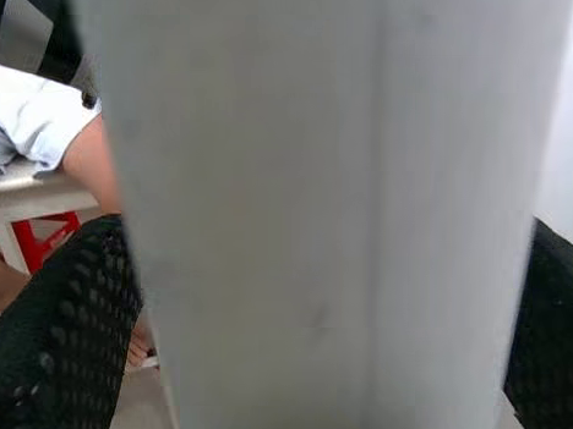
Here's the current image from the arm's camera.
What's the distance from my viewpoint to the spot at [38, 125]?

68.8 cm.

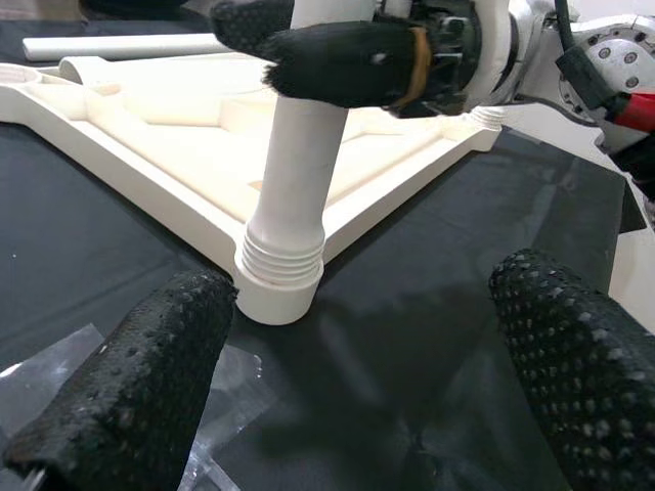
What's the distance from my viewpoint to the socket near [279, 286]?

23.8 cm.

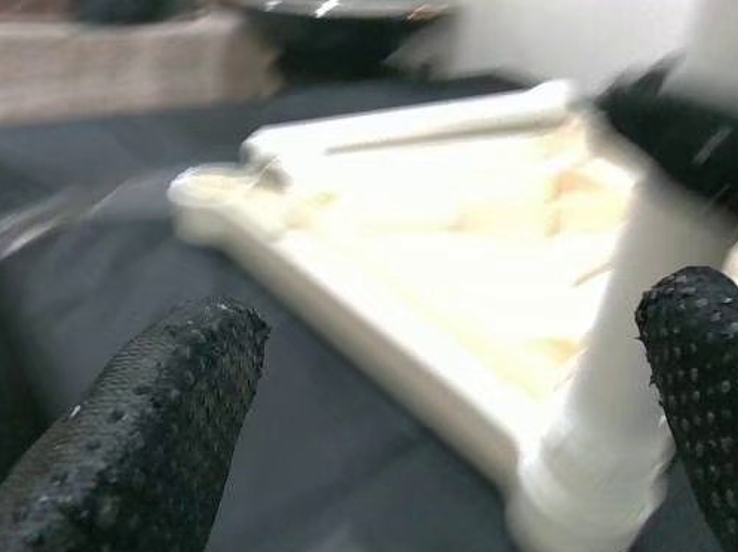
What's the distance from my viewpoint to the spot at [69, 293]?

41.1 cm.

